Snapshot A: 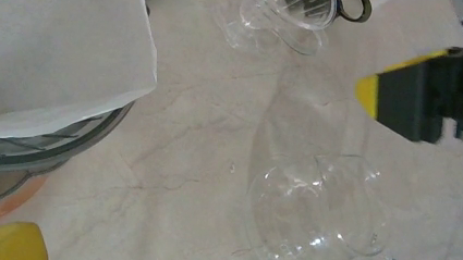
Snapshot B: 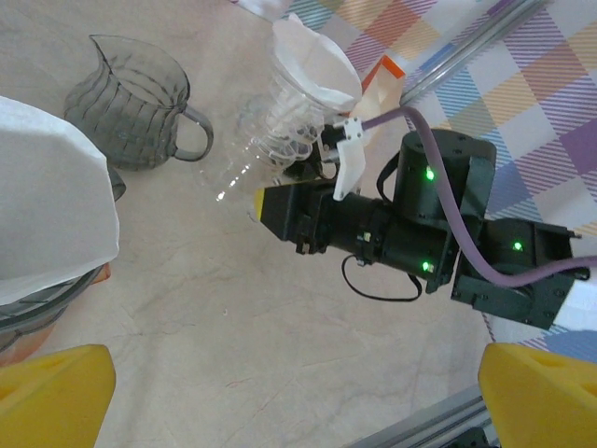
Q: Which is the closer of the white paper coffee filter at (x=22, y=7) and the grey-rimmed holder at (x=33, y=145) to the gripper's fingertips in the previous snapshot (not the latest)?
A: grey-rimmed holder
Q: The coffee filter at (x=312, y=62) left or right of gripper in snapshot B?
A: right
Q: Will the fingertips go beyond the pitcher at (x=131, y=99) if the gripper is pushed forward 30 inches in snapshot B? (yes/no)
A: Yes.
